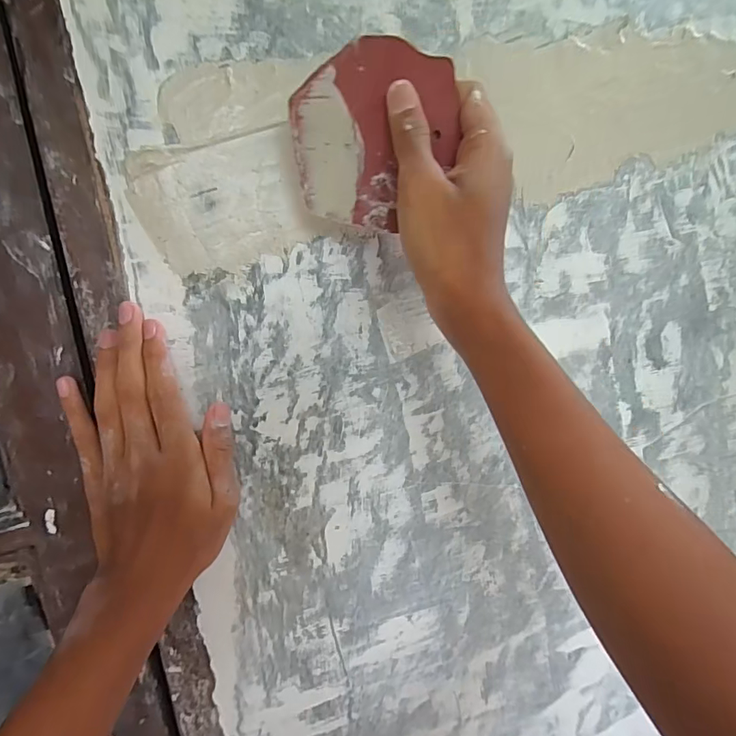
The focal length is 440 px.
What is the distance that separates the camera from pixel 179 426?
0.273 meters

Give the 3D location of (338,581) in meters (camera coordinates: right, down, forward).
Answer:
(-0.022, 0.165, 0.343)

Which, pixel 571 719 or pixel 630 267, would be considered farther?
pixel 571 719

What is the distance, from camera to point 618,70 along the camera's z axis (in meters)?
0.353

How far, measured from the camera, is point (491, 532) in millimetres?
379

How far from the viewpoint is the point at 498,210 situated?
0.234 m

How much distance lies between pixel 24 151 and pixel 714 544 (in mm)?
430

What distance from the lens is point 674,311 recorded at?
40.8cm

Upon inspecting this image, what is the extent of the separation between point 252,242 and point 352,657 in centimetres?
32.6

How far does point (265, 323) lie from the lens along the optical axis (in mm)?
299

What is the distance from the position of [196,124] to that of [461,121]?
0.158 metres

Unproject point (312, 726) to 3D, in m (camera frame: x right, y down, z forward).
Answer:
(-0.044, 0.284, 0.351)

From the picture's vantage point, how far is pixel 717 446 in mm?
446

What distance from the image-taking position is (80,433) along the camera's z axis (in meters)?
0.281

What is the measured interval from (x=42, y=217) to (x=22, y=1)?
122 millimetres

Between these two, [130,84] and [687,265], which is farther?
[687,265]

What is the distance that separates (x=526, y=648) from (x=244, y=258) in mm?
414

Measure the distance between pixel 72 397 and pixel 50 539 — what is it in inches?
4.37

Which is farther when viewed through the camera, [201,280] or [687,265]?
[687,265]

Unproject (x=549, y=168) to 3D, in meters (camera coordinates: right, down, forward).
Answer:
(0.143, -0.158, 0.350)

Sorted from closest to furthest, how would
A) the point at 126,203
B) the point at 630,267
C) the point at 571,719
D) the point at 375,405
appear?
the point at 126,203 → the point at 375,405 → the point at 630,267 → the point at 571,719

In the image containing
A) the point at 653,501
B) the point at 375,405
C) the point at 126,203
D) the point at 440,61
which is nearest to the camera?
the point at 653,501

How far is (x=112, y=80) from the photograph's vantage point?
253 millimetres
